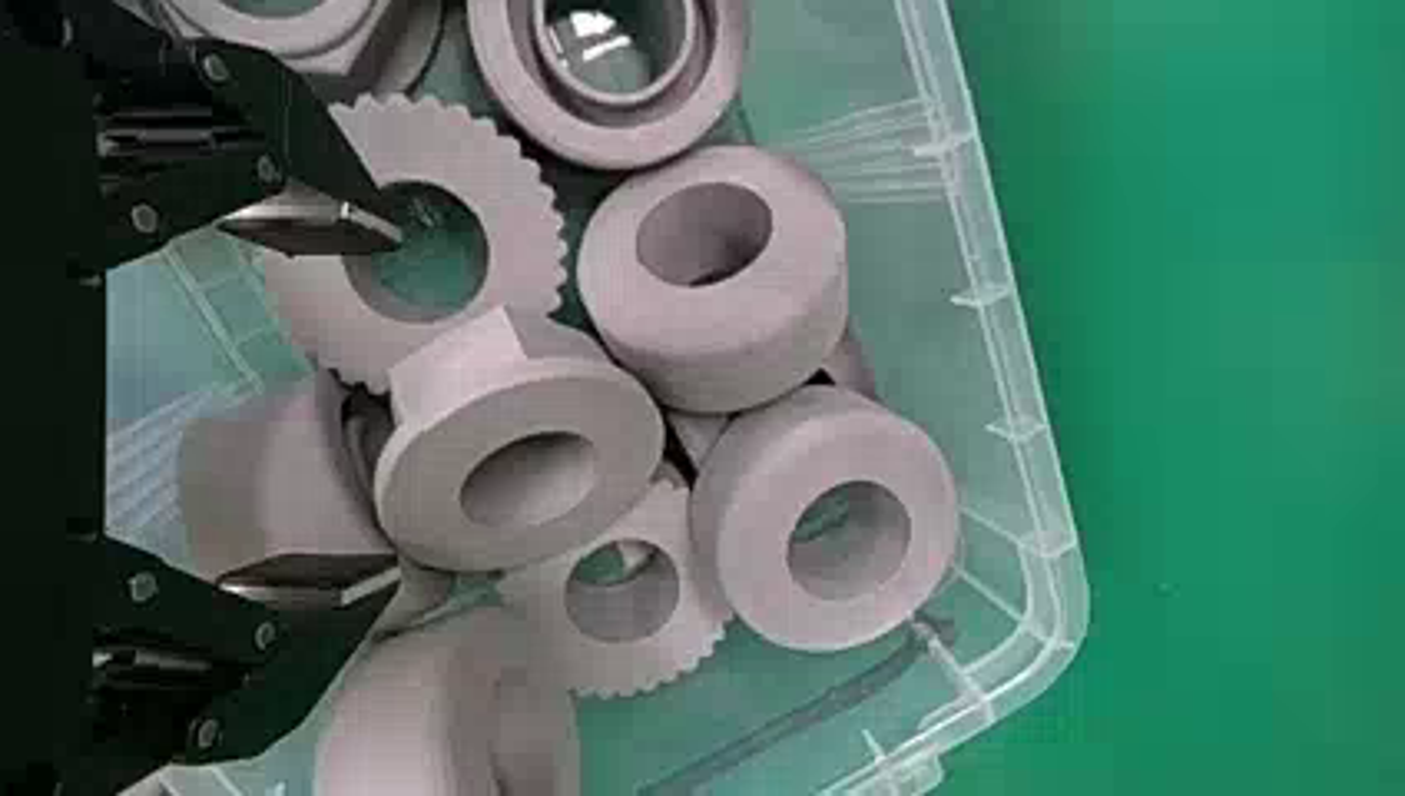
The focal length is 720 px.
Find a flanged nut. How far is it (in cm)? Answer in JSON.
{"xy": [508, 509], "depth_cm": 26.2}
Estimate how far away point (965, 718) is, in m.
0.260
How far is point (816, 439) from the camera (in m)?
0.250
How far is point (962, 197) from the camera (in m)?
0.204
